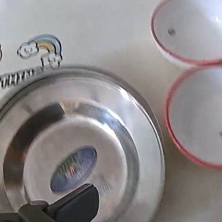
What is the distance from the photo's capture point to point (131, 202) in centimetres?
21.4

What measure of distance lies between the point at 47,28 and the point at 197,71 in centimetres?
18.6

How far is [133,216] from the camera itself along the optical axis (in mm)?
207

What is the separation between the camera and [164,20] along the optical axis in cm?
27.5

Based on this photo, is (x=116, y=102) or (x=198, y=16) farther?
(x=198, y=16)

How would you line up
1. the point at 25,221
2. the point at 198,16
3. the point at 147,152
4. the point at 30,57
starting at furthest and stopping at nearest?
the point at 30,57, the point at 198,16, the point at 147,152, the point at 25,221

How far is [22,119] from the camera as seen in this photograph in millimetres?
257

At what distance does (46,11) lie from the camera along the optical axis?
1.093 ft

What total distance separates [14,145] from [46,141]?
3.2cm

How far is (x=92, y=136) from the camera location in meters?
0.253

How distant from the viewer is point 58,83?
257mm

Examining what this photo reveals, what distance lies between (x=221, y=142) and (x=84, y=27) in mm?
196

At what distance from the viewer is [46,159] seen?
254mm

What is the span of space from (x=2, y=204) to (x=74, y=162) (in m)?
0.078

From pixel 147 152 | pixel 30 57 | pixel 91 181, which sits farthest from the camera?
pixel 30 57

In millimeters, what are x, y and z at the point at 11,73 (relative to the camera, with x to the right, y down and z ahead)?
(-116, -43, 307)

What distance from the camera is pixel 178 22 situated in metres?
0.284

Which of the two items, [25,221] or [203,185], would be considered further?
[203,185]

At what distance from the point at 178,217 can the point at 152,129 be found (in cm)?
8.2

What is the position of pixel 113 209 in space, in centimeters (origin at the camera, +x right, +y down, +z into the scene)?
(-0.1, 8.0, 22.4)

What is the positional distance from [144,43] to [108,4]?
7.4 centimetres

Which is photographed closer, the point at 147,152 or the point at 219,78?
the point at 147,152

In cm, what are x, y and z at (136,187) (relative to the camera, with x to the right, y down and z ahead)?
(1.9, 6.0, 21.7)
